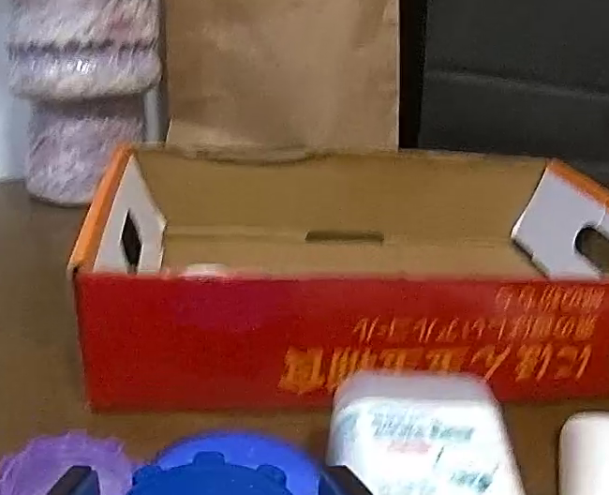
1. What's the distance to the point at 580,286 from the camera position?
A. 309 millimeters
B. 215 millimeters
A
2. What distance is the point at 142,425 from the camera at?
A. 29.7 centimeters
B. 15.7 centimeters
A
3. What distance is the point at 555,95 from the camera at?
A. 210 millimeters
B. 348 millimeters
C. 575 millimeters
C
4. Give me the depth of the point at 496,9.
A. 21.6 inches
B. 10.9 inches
A
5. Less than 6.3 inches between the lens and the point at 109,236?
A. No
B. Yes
A
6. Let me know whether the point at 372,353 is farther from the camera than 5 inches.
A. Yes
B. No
A
